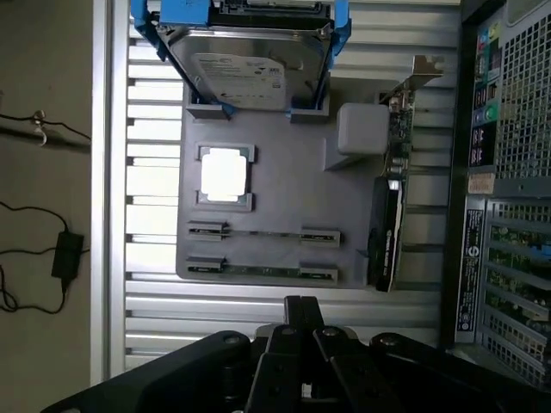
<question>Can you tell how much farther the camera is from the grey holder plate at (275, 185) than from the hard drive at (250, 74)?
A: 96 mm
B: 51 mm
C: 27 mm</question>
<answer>A: 96 mm</answer>
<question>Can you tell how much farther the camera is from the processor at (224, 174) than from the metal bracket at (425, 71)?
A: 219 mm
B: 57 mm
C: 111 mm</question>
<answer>C: 111 mm</answer>
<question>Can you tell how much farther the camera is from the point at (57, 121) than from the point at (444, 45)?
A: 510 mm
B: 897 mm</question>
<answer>B: 897 mm</answer>
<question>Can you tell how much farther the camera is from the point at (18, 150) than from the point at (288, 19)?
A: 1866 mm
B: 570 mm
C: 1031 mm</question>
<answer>C: 1031 mm</answer>
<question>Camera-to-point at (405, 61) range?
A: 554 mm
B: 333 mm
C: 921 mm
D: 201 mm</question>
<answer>B: 333 mm</answer>
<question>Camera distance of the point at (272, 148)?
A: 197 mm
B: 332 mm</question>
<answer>B: 332 mm</answer>
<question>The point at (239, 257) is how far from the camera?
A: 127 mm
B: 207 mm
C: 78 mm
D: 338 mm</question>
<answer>D: 338 mm</answer>
